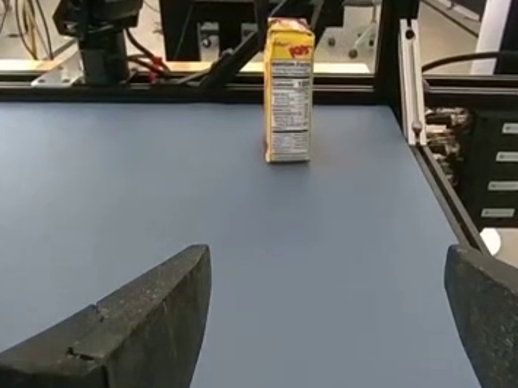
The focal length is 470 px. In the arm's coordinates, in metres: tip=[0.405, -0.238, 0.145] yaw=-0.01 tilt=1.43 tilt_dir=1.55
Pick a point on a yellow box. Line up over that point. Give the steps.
Yellow box: pixel (288, 48)
Going straight down, the gripper lands: below the picture
Offset right in the picture ≈ -0.008 m
Offset up in the picture ≈ 0.316 m
Picture right, in the arm's axes = (cos(yaw), sin(yaw)) = (cos(-0.01), sin(-0.01)) = (1.000, -0.010)
Picture up, in the arm's axes = (-sin(yaw), cos(yaw)) = (0.010, 1.000)
Move = offset right × picture right + offset up × picture up = -0.008 × (1.000, -0.010) + 0.316 × (0.010, 1.000) = (-0.005, 0.316) m
Target = tip + move = (0.405, -0.238) + (-0.005, 0.316) = (0.400, 0.078) m
Distance to move = √((-0.005)² + 0.316²) = 0.316 m
Lined up to begin with (within 0.02 m)? 0.316 ≥ 0.02, so no
